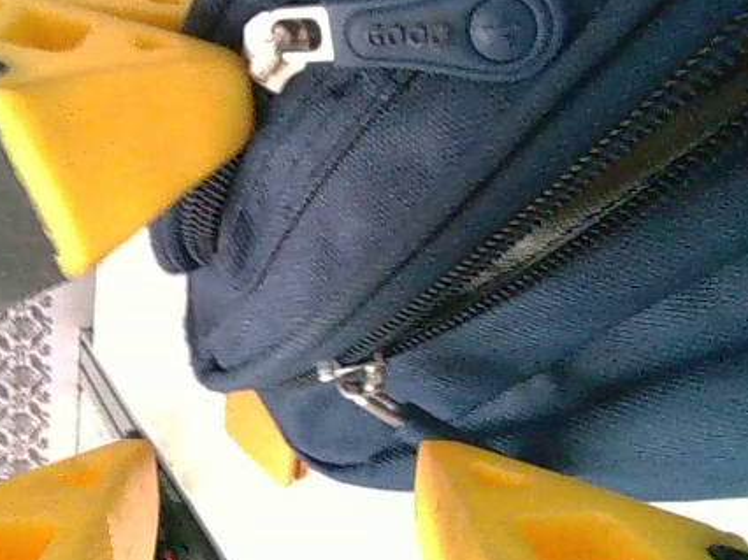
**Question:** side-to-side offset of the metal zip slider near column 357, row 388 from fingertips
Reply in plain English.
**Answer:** In the left-right direction, the metal zip slider near column 357, row 388 is displaced from the claw by 1.3 centimeters right.

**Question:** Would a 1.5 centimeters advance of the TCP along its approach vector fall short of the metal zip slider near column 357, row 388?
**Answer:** yes

